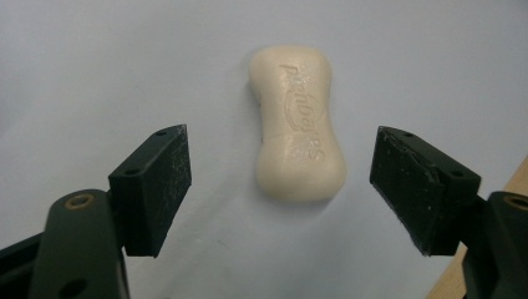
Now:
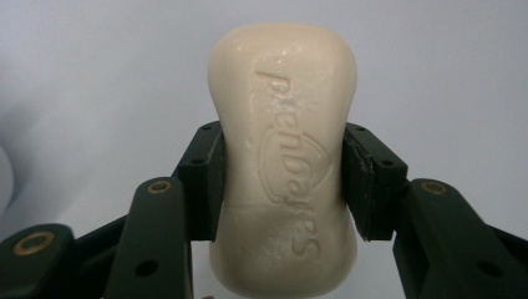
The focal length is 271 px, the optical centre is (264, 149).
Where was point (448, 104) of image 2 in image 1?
[404, 60]
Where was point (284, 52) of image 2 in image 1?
moved
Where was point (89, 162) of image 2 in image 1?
[27, 94]
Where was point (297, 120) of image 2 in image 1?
moved
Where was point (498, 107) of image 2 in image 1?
[451, 67]
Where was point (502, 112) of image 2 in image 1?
[454, 71]
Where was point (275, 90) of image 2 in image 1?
moved
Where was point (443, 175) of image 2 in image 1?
[401, 125]
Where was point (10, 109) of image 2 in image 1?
out of view
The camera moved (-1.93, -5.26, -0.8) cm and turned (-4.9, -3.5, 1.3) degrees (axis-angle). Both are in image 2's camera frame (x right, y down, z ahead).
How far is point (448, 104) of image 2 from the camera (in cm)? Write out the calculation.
Same point in image 1: (404, 60)
Lens distortion: small
With the camera's turn undone = (404, 60) rotated by (4.9, 3.5, -1.3) degrees = (428, 26)
Disparity in y = 26 - 104 = -78 px
Pixels from centre = 26 - 149 = -123 px
Depth = (focal length * move down - pixels from centre * move ahead) / disparity = (271 * (-5.26) - (-123) * (-0.8)) / (-78) = (-1425.46 - 98.4) / (-78) = -1523.86 / (-78) = 19.5 cm
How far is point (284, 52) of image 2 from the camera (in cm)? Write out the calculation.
Same point in image 1: it moved, so can't triangulate
Depth by eye ≈ 7.2 cm
